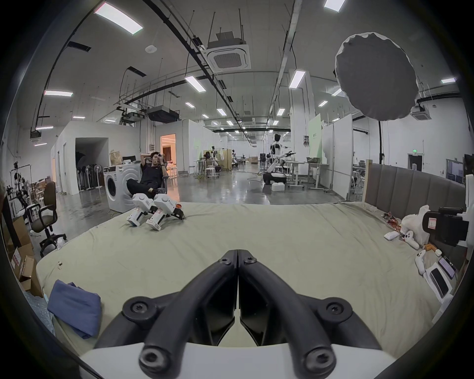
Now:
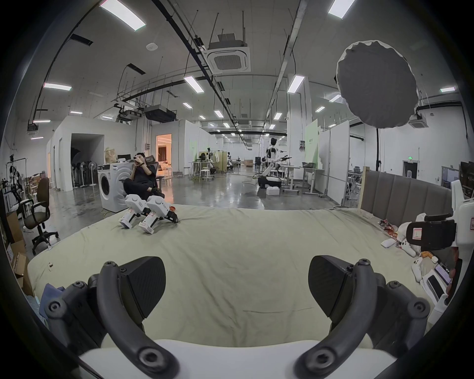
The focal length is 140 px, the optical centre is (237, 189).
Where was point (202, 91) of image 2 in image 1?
[204, 90]
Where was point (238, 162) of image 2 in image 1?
[242, 160]
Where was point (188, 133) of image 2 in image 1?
[192, 133]
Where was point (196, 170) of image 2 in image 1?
[201, 169]
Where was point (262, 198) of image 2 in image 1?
[268, 195]
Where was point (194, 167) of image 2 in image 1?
[199, 166]
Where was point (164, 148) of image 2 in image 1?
[168, 148]
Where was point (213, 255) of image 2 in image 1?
[218, 248]
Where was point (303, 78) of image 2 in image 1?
[304, 73]
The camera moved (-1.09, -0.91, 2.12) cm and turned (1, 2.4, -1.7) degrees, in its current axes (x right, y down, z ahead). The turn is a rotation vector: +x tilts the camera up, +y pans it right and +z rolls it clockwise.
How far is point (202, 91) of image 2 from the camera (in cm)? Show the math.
Match in image 1: (204, 90)
Lens distortion: too large to triangulate
Depth by eye ≈ 412.3 cm
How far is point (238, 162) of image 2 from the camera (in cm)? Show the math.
Match in image 1: (242, 160)
Lens distortion: small
With the camera's turn undone = (242, 160) rotated by (-1, -2.4, 1.7) degrees = (237, 163)
Parallax in x = 237 - 238 = -1 px, too small to triangulate
Depth by eye ≈ 672.5 cm
